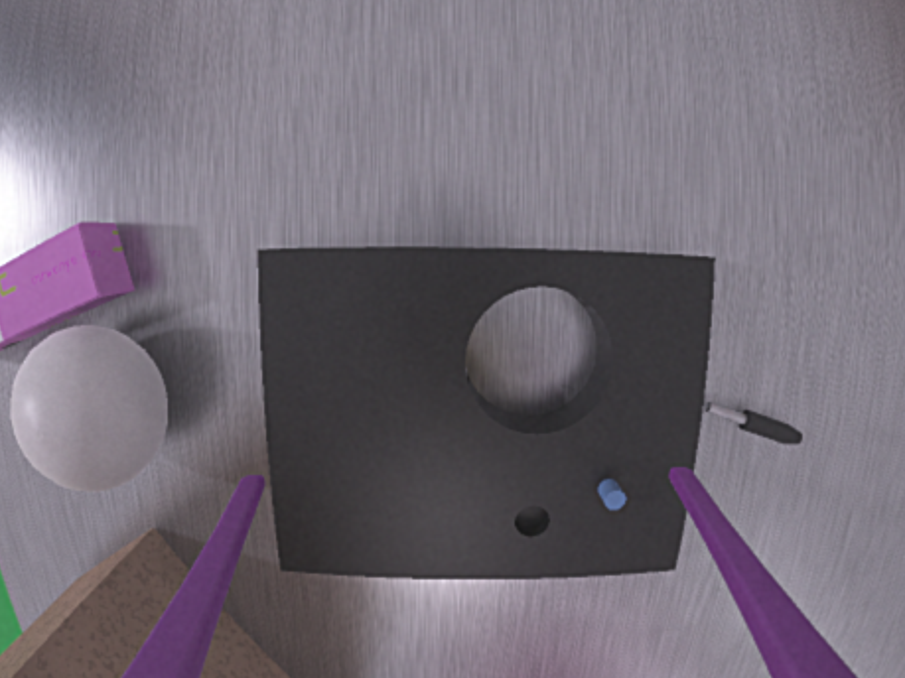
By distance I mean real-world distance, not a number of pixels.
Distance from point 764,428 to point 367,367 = 145 millimetres
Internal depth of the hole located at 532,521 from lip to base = 7 millimetres
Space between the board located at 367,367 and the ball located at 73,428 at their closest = 35 millimetres
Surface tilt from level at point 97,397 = 48°
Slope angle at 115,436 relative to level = 52°
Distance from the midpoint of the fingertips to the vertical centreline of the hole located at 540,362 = 28 millimetres
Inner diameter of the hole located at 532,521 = 12 millimetres
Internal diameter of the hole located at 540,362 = 46 millimetres
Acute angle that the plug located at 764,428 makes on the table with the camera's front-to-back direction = 69°
